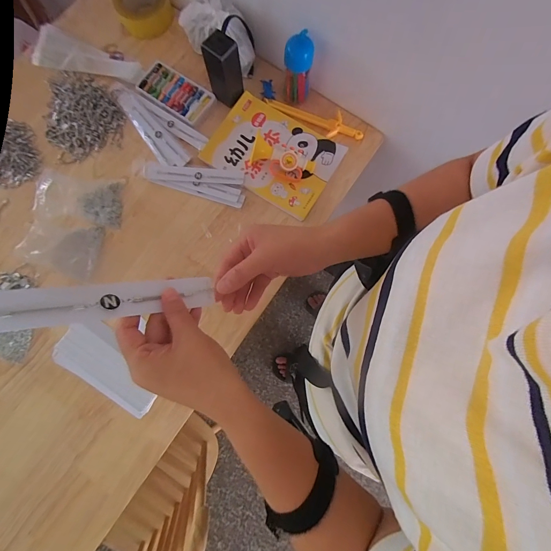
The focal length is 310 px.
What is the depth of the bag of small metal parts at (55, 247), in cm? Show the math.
Edges: (26, 235), (98, 261)
Real size ≈ 14.7 cm
Size in the image = sqrt((98 - 26)^2 + (261 - 235)^2) = 77 px
Depth = focal length * real size / size in the image = 310 * 14.7 / 77 = 59.2 cm
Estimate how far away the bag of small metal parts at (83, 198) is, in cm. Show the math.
Edges: (35, 193), (122, 206)
Real size ≈ 17.4 cm
Size in the image = sqrt((122 - 35)^2 + (206 - 193)^2) = 88 px
Depth = focal length * real size / size in the image = 310 * 17.4 / 88 = 61.3 cm
